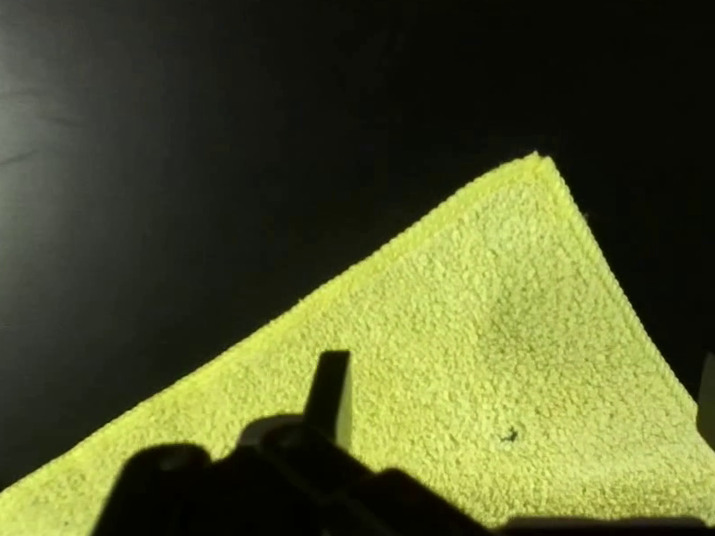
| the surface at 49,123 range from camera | 21.1 cm |
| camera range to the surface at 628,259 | 21.1 cm |
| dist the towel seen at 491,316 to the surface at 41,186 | 15.1 cm |
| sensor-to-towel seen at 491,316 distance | 21.6 cm |
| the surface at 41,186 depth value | 21.6 cm |
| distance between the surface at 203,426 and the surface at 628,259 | 15.4 cm |
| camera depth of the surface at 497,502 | 23.0 cm |
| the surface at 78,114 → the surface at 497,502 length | 19.0 cm |
